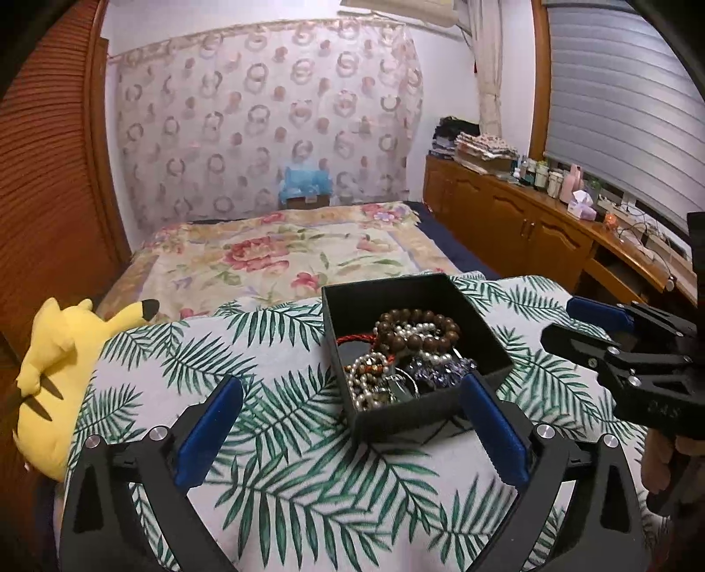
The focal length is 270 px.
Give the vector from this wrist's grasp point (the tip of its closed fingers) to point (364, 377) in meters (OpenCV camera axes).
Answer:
(0.010, 0.029, 0.085)

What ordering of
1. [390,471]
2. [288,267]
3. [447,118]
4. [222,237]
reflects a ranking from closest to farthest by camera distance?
[390,471]
[288,267]
[222,237]
[447,118]

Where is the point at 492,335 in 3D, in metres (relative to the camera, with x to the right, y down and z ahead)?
(0.116, 0.029, 0.201)

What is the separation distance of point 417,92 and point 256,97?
1.187 m

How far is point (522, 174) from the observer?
1.375m

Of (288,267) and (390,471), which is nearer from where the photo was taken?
(390,471)

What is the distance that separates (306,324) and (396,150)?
6.554 feet

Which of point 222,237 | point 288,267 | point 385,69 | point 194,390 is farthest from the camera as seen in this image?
point 385,69

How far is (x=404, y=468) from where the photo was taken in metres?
0.170

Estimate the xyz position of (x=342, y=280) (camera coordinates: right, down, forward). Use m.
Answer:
(-0.031, -0.059, 0.862)

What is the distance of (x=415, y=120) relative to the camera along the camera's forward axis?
5.696 ft

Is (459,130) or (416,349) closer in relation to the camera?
(416,349)

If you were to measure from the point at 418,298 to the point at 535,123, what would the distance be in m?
1.931

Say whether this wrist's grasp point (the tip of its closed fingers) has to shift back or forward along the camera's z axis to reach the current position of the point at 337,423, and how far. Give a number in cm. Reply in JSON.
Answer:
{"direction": "forward", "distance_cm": 7.0}

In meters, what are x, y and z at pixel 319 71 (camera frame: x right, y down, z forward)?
(-0.227, -1.590, 1.384)

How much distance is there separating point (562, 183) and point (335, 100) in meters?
1.585

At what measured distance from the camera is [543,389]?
8.52 inches

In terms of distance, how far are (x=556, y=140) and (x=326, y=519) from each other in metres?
2.103

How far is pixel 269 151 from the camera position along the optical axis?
1659 mm

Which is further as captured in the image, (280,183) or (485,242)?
(280,183)

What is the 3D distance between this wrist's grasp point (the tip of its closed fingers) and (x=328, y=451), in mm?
96

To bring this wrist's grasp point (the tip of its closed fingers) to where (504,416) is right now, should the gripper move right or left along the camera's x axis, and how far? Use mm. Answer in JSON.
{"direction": "right", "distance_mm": 52}

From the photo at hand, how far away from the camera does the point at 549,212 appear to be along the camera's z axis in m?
1.023

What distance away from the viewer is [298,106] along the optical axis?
1519mm

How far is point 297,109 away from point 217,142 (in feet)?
1.976

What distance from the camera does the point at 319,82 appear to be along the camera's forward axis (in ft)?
4.720

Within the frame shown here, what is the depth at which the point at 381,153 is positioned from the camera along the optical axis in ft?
6.038
